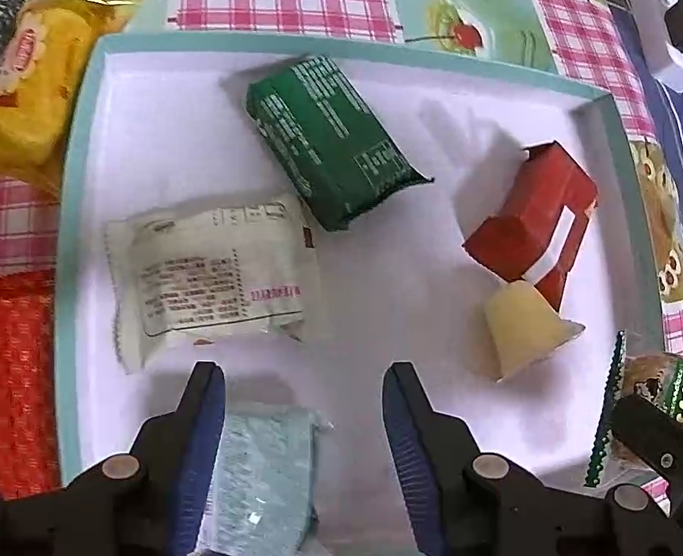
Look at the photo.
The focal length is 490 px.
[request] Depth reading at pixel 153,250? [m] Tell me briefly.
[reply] Around 0.183 m.
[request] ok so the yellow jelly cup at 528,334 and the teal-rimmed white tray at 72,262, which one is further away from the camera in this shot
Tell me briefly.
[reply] That would be the yellow jelly cup.
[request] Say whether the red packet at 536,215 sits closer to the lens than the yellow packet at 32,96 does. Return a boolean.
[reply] False
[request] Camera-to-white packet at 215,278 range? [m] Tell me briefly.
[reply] Roughly 0.184 m from the viewpoint.
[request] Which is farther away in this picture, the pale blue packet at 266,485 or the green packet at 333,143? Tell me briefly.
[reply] The green packet is deeper.
